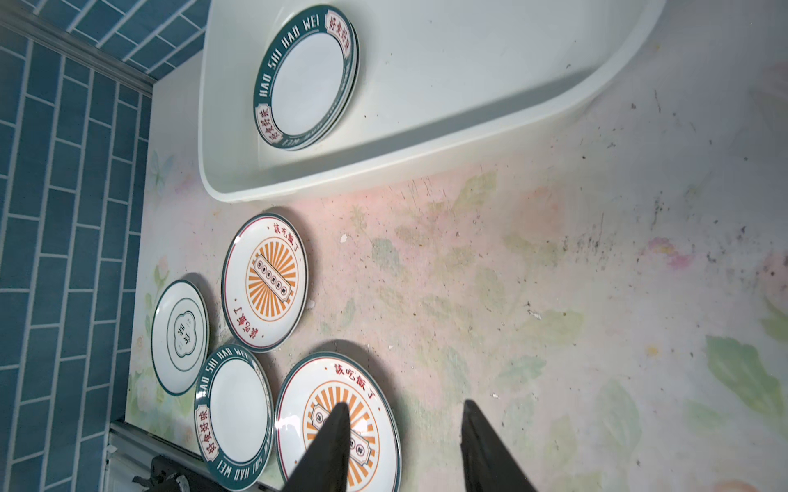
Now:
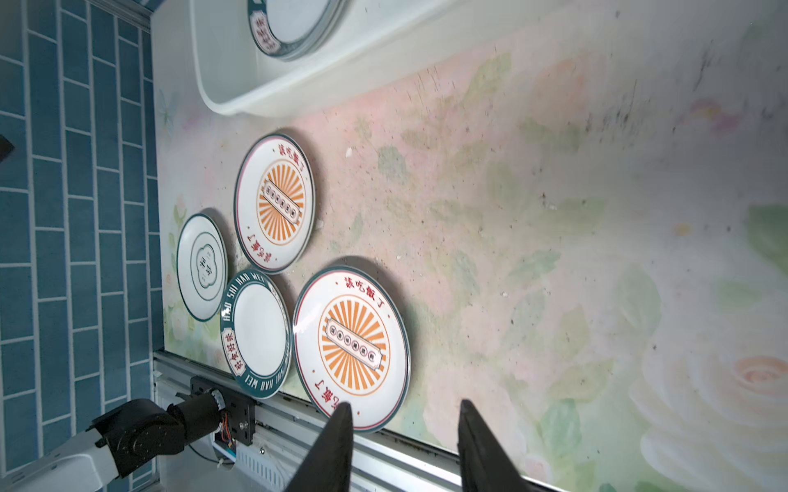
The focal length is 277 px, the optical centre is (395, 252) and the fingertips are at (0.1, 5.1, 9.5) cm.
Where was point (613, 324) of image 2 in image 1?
[599, 435]
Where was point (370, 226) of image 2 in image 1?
[363, 313]
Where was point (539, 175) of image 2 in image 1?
[524, 284]
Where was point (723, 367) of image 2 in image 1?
[702, 487]
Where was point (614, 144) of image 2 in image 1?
[588, 265]
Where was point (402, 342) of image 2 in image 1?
[392, 438]
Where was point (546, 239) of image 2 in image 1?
[532, 345]
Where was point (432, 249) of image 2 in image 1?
[423, 342]
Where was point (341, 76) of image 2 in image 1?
[342, 183]
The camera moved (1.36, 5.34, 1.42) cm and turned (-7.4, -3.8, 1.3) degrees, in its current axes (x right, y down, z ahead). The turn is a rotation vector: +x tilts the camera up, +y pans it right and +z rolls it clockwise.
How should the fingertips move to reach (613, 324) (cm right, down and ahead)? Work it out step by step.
Match in image 1: (599, 435)
Lens distortion: small, but non-square pixels can throw off triangulation
Depth ≈ 21.1 cm
Right of the camera ≈ 16.6 cm
Down from the camera ≈ 5.0 cm
Offset = (right, down, depth) - fingertips = (16.6, 5.0, 21.1) - (0.1, 5.1, 9.5) = (16.5, -0.1, 11.6) cm
Is that point where the fingertips would close? no
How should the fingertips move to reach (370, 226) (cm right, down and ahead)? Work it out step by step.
Match in image 1: (363, 313)
Lens distortion: small, but non-square pixels can throw off triangulation
Depth ≈ 32.6 cm
Right of the camera ≈ -3.0 cm
Down from the camera ≈ -2.9 cm
Offset = (right, down, depth) - fingertips = (-3.0, -2.9, 32.6) - (0.1, 5.1, 9.5) = (-3.1, -8.0, 23.1) cm
Is that point where the fingertips would close? no
